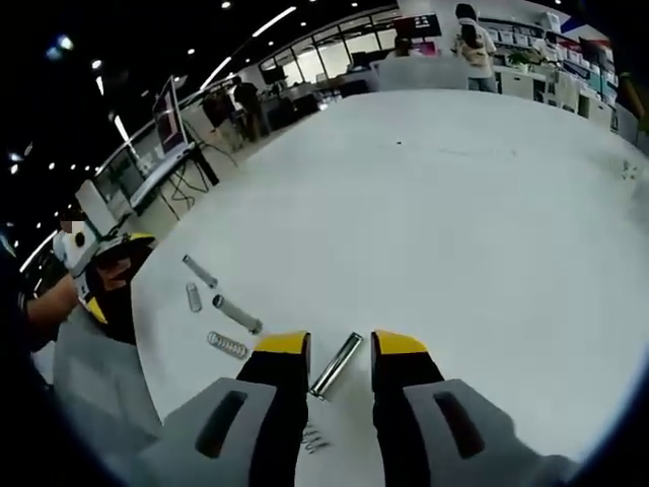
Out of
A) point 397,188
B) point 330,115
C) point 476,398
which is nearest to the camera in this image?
point 476,398

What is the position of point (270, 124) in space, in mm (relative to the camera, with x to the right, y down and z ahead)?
(-1358, -2510, 4005)

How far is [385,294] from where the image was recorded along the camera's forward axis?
176 mm

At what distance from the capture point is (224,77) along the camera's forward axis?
367.5cm

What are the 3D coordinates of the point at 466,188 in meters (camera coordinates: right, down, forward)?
(0.168, -0.066, 0.228)

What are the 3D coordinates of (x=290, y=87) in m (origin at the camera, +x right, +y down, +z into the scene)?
(-0.965, -3.447, 3.882)

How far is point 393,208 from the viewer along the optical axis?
0.805 feet

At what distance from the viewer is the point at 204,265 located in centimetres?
30.2

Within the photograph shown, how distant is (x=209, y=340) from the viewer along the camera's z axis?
196mm

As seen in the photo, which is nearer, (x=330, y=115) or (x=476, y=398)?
(x=476, y=398)

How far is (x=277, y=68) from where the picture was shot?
11.513 ft

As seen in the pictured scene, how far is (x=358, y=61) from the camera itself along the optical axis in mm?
3210

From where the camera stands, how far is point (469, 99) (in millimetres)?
485

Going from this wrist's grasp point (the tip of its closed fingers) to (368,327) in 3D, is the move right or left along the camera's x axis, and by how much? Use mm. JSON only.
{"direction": "right", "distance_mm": 24}

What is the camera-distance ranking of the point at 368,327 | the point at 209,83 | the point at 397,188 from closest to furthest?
1. the point at 368,327
2. the point at 397,188
3. the point at 209,83

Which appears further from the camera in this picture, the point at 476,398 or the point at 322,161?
the point at 322,161

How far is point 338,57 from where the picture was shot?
3.539m

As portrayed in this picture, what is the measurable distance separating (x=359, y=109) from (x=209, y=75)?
18.466 feet

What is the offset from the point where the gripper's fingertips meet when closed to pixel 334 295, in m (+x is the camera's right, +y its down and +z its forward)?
(-0.003, -0.012, 0.067)

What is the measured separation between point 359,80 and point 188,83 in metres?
4.238

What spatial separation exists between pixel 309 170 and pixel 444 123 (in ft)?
1.056

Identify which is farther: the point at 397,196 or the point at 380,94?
the point at 380,94

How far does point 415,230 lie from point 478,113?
0.472 m

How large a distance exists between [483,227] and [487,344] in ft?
0.393

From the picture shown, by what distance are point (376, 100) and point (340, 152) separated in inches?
18.81

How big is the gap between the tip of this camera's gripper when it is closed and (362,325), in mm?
44

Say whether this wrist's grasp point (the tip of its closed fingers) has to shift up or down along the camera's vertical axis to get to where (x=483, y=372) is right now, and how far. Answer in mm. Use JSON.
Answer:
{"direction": "down", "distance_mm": 31}
